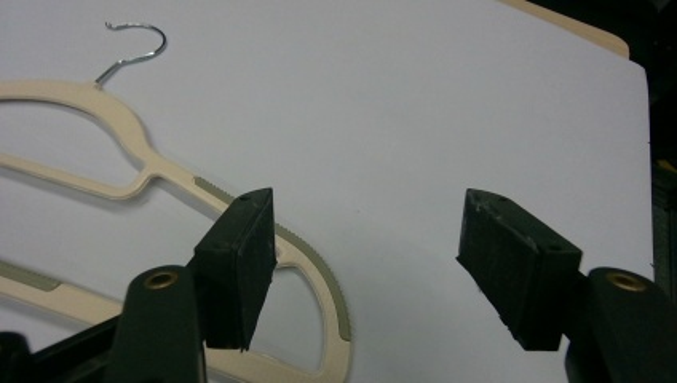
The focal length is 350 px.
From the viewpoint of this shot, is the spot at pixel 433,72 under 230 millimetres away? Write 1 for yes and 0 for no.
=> 0
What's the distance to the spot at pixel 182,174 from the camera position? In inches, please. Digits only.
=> 8.0
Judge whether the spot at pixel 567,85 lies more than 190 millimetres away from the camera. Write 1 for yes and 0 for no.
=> 1
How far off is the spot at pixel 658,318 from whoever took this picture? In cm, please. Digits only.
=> 5.7
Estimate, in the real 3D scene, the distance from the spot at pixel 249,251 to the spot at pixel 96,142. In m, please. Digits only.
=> 0.191
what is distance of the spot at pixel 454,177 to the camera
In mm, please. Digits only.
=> 232
